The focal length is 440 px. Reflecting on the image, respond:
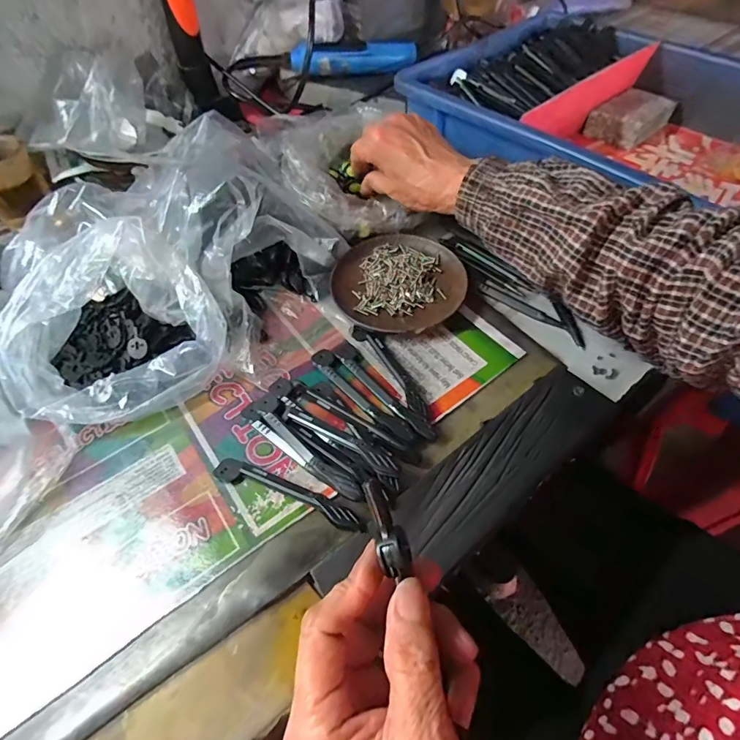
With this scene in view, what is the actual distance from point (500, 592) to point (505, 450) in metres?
0.650

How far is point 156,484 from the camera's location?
0.295m

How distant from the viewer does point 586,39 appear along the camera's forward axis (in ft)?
1.805

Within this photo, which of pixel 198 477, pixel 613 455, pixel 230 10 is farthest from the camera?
pixel 613 455

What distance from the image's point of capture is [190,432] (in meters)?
0.318

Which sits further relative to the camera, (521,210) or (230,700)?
(521,210)

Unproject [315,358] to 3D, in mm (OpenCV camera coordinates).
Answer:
(-43, -9, 346)

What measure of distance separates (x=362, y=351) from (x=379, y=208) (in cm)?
15.4

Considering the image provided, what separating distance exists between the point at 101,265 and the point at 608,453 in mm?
978

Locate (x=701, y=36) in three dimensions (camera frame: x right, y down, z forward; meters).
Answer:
(0.591, -0.595, 0.789)

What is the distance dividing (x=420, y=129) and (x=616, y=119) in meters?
0.294

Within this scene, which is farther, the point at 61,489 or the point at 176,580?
the point at 61,489

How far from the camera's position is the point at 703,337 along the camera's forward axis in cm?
26.2

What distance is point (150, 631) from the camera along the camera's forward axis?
24.1cm

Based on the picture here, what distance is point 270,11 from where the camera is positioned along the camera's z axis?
22.58 inches

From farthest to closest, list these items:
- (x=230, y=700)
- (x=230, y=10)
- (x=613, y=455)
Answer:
1. (x=613, y=455)
2. (x=230, y=10)
3. (x=230, y=700)

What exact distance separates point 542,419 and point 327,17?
594 millimetres

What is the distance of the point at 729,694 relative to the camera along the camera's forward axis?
0.739 ft

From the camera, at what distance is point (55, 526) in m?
0.282

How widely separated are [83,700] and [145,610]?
0.045 meters

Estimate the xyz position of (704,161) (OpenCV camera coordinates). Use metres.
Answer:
(0.372, -0.231, 0.492)

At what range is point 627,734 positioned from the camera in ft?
0.918
